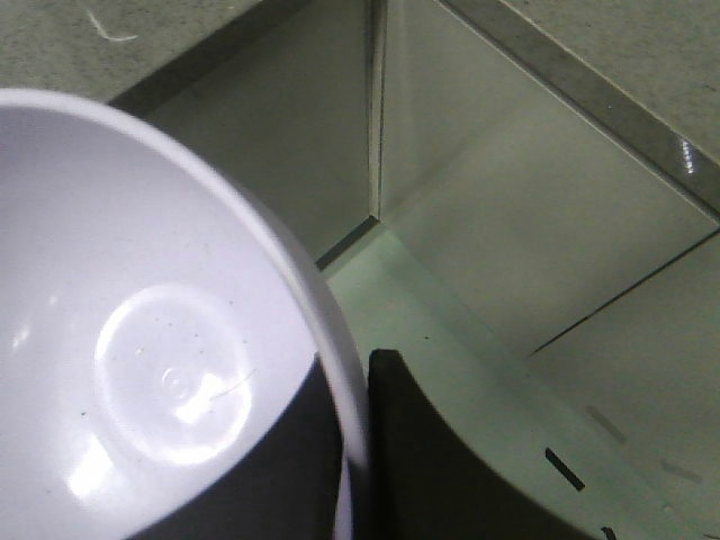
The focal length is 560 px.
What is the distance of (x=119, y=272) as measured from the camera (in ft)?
0.51

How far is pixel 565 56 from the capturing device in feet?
1.50

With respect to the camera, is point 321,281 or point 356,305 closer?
point 321,281

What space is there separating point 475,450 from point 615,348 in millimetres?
451

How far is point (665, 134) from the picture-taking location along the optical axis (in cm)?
42.8

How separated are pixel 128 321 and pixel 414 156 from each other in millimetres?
690

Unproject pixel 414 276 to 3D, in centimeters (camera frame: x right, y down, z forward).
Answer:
(12.8, 5.3, 124.7)

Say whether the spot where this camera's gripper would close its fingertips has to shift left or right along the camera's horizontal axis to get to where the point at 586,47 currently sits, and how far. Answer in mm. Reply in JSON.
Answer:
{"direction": "right", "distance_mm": 184}

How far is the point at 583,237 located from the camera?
0.64 meters

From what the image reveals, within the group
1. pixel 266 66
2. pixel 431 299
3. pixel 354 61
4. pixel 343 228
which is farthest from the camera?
pixel 431 299

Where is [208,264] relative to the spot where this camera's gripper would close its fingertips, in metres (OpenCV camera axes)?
(-0.040, -0.027, 0.028)

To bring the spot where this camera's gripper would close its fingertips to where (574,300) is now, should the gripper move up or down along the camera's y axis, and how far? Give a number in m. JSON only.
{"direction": "down", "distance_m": 0.036}

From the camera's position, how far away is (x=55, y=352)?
0.506ft

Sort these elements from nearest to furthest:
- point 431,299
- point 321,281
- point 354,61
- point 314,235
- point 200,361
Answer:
point 321,281, point 200,361, point 354,61, point 314,235, point 431,299

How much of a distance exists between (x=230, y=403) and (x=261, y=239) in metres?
0.07

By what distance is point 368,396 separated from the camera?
103mm

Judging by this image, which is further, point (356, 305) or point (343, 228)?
point (356, 305)

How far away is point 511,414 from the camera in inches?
44.45

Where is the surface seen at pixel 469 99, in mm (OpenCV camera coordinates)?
(122, -168, 608)

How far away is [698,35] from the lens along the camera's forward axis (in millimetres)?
447

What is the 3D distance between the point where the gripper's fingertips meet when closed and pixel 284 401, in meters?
0.04

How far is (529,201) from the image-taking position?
2.196 ft

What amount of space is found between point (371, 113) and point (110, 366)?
0.70m

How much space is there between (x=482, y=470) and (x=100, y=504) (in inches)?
4.86

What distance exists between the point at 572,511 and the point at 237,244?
3.709 feet

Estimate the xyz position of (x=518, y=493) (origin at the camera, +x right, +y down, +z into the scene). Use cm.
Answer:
(2.0, 3.0, 6.9)
